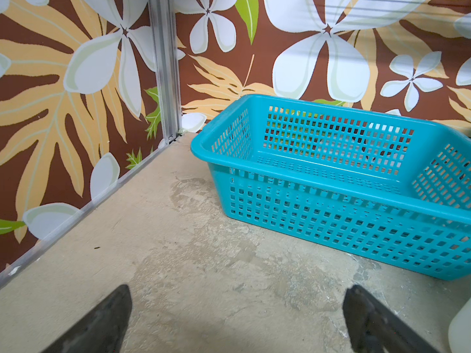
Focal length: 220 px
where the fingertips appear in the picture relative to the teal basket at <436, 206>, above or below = below
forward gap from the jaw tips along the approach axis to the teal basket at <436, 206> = 85 millimetres
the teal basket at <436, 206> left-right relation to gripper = right
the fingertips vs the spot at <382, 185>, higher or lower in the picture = lower
